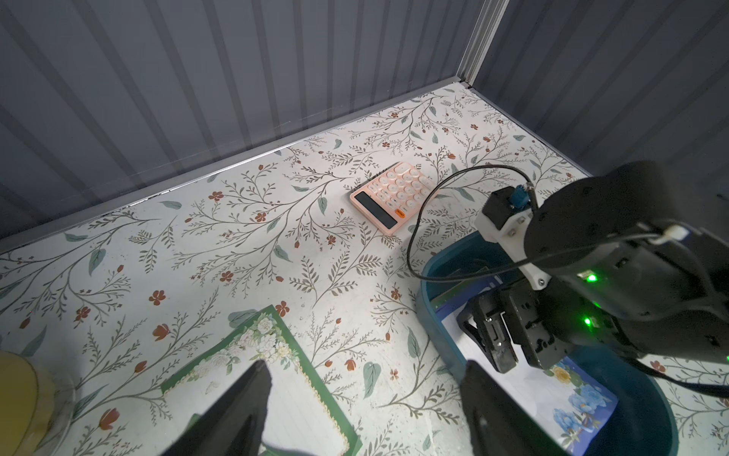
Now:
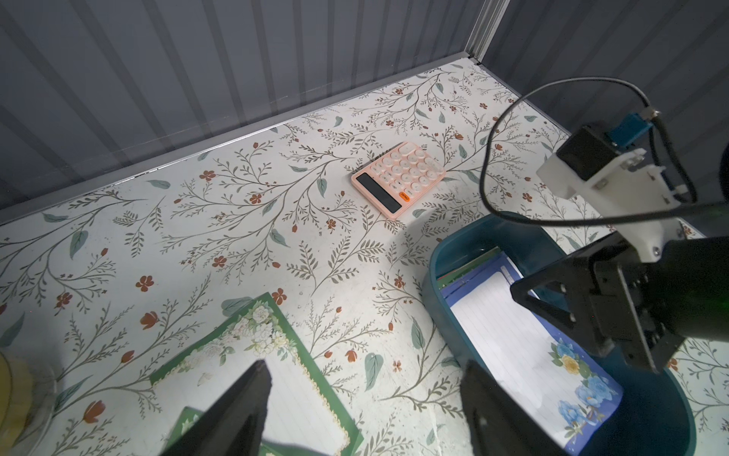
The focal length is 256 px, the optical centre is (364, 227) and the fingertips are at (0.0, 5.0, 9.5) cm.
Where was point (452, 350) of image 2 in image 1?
[445, 361]
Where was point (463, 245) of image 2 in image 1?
[455, 259]
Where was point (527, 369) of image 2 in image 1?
[519, 380]
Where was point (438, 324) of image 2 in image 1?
[431, 336]
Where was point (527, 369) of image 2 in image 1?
[518, 379]
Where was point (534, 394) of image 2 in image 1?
[528, 403]
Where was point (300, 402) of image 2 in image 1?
[302, 409]
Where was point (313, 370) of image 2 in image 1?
[314, 379]
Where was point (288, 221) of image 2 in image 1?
[291, 237]
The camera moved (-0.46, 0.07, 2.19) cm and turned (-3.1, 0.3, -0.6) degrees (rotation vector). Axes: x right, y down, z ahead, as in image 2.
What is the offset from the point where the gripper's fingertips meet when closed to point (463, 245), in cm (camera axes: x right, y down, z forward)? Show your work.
Same point in image 1: (455, 259)
Lens distortion: small
Without the rotation = (455, 259) rotated by (3.1, -0.3, 0.6) degrees = (453, 246)
Parallax in x = 453 - 463 = -10 px
Pixels from centre = 453 - 364 = 89 px
Depth = (focal length × move right - pixels from centre × move ahead) / parallax = (256 × (-0.46) - 89 × 2.19) / (-10) = (-117.76 - 194.91) / (-10) = -312.67 / (-10) = 31.3 cm
Right of the camera = (x - centre x) × depth / focal length = (463 - 364) × 31.3 / 256 = 12.1 cm
Down from the camera = (y - centre y) × depth / focal length = (245 - 227) × 31.3 / 256 = 2.2 cm
Offset = (right, down, depth) - fingertips = (12.1, 2.2, 31.3) - (0.0, 5.0, 9.5) = (12.1, -2.8, 21.8) cm
Between the fingers? no
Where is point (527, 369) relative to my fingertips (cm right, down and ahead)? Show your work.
Same point in image 1: (519, 380)
Lens distortion: small
Without the rotation = (519, 380) rotated by (3.1, -0.3, 0.6) degrees = (511, 363)
Parallax in x = 511 - 527 = -16 px
Pixels from centre = 511 - 364 = 147 px
Depth = (focal length × move right - pixels from centre × move ahead) / parallax = (256 × (-0.46) - 147 × 2.19) / (-16) = (-117.76 - 321.93) / (-16) = -439.69 / (-16) = 27.5 cm
Right of the camera ≈ 17.6 cm
Down from the camera ≈ 14.3 cm
Offset = (right, down, depth) - fingertips = (17.6, 14.3, 27.5) - (0.0, 5.0, 9.5) = (17.6, 9.3, 18.0) cm
Between the fingers? no
